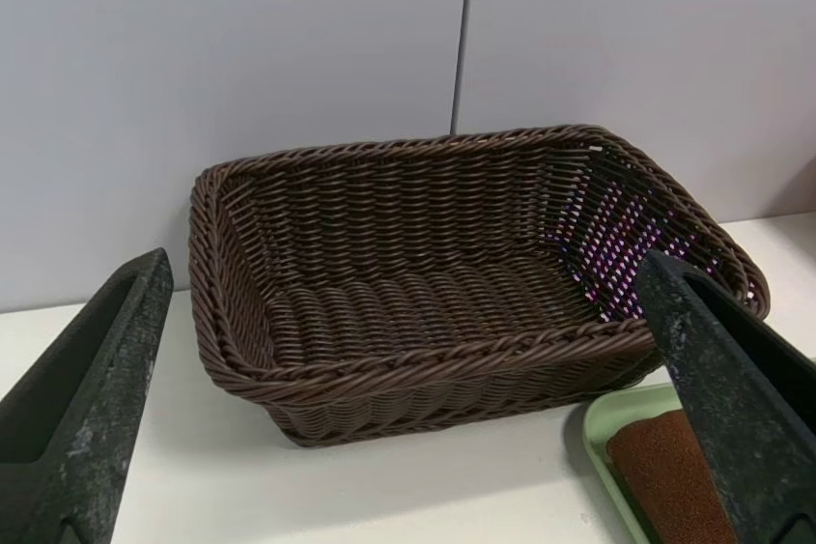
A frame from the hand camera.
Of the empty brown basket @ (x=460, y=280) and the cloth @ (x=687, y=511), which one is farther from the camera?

empty brown basket

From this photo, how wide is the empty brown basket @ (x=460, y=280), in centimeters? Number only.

19.0

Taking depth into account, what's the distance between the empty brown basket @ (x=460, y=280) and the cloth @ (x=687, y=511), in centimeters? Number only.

22.1

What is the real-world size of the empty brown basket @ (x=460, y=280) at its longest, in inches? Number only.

11.7

